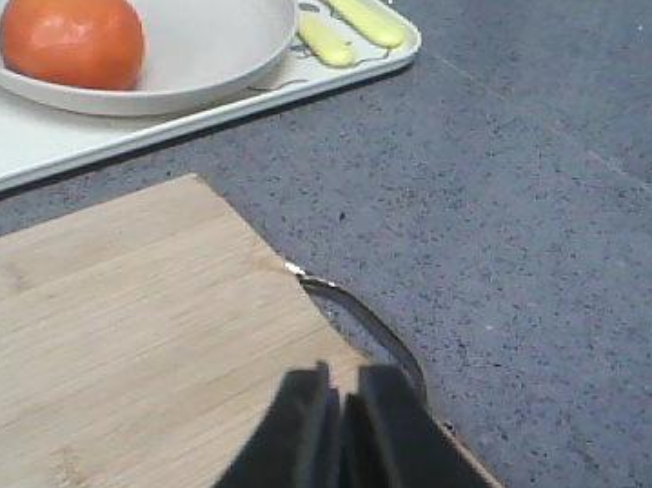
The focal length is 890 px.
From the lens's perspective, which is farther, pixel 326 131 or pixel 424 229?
pixel 326 131

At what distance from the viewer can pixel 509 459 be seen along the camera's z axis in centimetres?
33.4

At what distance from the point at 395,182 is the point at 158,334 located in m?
0.164

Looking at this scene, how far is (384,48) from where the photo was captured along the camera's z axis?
55.3 cm

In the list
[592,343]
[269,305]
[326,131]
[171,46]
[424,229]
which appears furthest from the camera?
[171,46]

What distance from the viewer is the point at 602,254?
427 mm

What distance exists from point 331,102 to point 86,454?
269 millimetres

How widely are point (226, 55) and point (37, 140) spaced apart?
133mm

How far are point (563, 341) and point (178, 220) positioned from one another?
175 mm

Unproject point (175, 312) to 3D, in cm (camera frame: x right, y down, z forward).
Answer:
(-5.9, 2.7, 35.2)

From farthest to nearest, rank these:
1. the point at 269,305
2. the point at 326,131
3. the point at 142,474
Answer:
the point at 326,131 → the point at 269,305 → the point at 142,474

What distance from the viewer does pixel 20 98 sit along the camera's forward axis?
0.476 metres

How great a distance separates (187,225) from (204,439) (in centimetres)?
11.2

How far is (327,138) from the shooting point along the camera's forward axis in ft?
1.574

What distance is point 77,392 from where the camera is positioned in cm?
31.9

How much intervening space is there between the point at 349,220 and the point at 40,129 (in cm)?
16.6

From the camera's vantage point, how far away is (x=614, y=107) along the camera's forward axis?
531mm

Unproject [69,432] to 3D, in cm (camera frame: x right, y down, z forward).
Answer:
(-8.7, 6.4, 30.7)

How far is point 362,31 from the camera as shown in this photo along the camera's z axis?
0.562m

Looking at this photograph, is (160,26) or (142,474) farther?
(160,26)

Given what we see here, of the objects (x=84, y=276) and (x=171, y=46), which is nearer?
(x=84, y=276)

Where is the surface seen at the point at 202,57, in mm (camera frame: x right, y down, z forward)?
(-73, -111, 526)

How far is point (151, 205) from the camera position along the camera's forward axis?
399 millimetres
